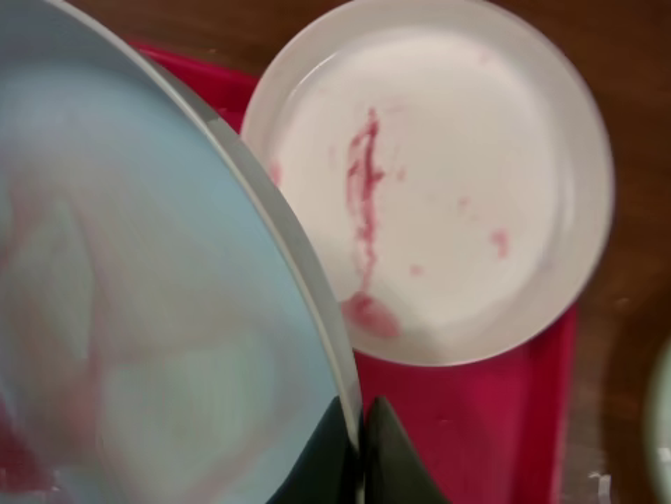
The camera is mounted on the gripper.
1. As seen in the photo, which lies farther from the camera: the surface at column 477, row 280 or the surface at column 172, row 459?
The surface at column 477, row 280, it's more distant.
2. What's the depth of the surface at column 494, row 410 in this frame?
Looks like 22.5 centimeters.
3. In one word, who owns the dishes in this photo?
Unknown
4. Tell me the distance from the viewpoint to the surface at column 393, row 123.
Somewhere near 23.4 centimeters.
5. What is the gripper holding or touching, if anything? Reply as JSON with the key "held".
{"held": "large pale dish"}
6. The surface at column 14, row 374 or the white plate at column 434, row 167, which one's closer?
Should be the surface at column 14, row 374.
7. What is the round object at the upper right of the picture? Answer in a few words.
A white plate with red smears
